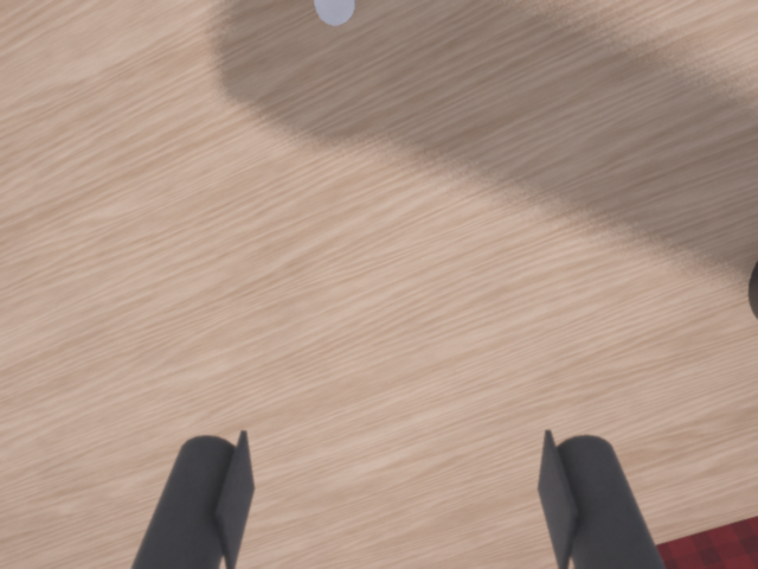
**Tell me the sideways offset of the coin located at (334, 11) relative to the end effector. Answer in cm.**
left 3.1 cm

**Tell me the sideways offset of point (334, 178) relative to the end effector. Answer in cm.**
left 3.4 cm

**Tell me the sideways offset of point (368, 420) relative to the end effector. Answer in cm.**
left 1.5 cm

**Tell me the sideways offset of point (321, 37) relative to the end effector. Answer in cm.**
left 3.9 cm

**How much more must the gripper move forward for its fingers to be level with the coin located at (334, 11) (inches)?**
11.0 in

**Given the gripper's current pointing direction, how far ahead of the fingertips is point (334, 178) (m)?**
0.281 m

